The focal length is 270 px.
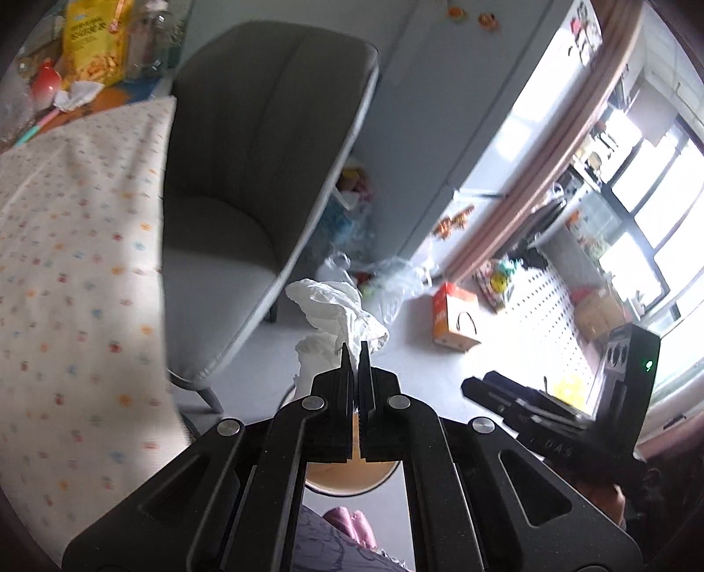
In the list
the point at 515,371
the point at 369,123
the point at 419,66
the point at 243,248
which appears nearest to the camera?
the point at 243,248

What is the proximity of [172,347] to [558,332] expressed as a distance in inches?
86.30

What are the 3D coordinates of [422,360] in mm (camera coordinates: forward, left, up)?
(1057, -289, -325)

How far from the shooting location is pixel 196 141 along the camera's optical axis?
0.50 metres

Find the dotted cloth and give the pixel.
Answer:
(66,247)

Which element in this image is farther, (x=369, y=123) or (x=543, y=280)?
(x=543, y=280)

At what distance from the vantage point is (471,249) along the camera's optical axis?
1198 mm

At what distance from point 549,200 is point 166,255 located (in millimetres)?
1664

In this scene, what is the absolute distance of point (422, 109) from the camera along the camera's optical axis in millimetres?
740

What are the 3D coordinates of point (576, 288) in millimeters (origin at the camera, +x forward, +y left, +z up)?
(1961, -2187, -69)

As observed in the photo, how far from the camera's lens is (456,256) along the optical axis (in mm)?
1254

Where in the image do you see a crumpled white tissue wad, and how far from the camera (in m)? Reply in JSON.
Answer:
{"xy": [339, 310], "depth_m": 0.143}

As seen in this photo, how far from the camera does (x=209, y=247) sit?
0.51 meters

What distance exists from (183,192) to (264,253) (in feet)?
0.99

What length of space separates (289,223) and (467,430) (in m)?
0.50

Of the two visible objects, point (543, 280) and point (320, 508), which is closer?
point (320, 508)

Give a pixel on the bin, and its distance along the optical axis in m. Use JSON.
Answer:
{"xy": [348, 478], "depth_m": 0.447}

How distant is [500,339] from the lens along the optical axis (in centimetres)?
128.2

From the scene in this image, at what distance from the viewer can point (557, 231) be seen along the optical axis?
210.1 centimetres

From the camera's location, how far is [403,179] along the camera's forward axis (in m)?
0.91
